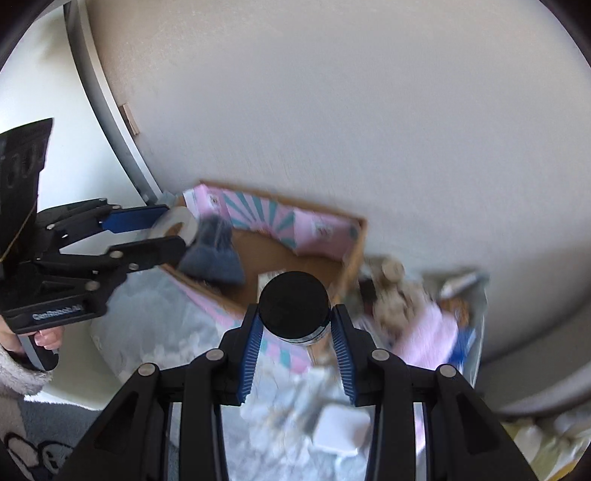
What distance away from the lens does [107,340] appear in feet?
1.03

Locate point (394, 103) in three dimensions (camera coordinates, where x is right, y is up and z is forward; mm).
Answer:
(92, 129, 176)

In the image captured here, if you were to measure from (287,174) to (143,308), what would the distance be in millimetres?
355

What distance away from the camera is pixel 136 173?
1.334 ft

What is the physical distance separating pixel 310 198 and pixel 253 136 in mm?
115

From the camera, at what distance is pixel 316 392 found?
0.804 ft

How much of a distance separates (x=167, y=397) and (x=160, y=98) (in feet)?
1.33

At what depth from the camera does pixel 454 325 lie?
0.18 metres

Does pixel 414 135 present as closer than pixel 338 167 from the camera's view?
Yes

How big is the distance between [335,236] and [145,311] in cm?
36.4

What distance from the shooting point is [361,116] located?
20.2cm

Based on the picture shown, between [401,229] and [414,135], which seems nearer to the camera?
[414,135]

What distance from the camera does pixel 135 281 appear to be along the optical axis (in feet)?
1.33

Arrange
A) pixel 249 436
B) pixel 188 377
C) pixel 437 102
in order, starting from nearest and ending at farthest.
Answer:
pixel 188 377 < pixel 437 102 < pixel 249 436

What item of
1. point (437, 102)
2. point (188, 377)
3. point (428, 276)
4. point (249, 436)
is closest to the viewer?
point (188, 377)

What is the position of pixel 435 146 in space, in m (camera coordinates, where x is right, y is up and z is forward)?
(0.137, 0.093, 0.184)

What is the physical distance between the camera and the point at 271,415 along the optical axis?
9.05 inches

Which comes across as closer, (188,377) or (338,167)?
(188,377)

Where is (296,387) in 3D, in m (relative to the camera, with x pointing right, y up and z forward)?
(0.002, -0.186, 0.253)

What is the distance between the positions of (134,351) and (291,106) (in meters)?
0.45

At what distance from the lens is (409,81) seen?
0.15 m

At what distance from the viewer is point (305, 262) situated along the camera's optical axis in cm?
35.8

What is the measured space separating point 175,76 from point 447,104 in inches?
13.56
